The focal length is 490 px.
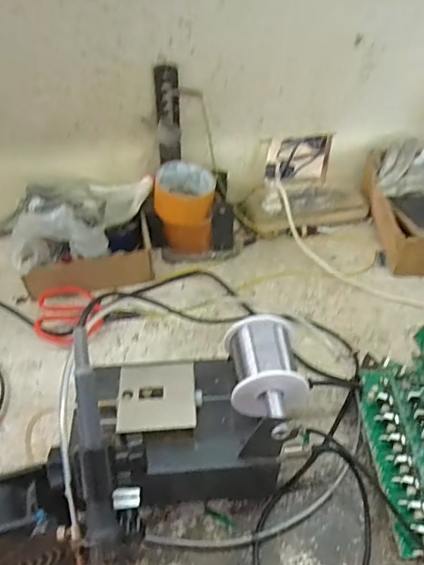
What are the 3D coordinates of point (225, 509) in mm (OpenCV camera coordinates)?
(13, 207, 449)

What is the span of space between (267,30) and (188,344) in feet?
1.303

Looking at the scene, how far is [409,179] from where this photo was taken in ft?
2.373

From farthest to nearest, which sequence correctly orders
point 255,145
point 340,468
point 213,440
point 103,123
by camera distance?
1. point 255,145
2. point 103,123
3. point 340,468
4. point 213,440

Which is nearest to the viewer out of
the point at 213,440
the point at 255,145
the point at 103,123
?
the point at 213,440

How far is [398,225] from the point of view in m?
0.635

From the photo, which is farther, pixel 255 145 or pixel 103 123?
pixel 255 145

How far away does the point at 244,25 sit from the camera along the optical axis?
0.579 metres

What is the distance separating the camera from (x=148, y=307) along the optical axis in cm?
62.2

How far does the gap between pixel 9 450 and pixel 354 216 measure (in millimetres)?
553

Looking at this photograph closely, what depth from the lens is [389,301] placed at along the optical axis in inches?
24.64

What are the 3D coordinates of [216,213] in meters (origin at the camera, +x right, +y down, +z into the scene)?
(0.006, -0.094, 0.657)

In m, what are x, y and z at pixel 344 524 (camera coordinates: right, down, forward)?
(0.119, 0.217, 0.438)

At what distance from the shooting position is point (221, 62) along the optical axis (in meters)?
0.605

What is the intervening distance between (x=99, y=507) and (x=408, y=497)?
27.7cm

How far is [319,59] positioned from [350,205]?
217mm

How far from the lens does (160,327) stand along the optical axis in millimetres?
602

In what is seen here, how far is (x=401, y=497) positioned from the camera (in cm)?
43.5

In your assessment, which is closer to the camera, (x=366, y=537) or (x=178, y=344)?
(x=366, y=537)

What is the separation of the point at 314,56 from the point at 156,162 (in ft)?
0.833

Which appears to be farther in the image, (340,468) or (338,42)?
(338,42)

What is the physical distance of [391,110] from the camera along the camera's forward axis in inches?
27.65

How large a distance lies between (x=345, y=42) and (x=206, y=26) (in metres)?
0.190
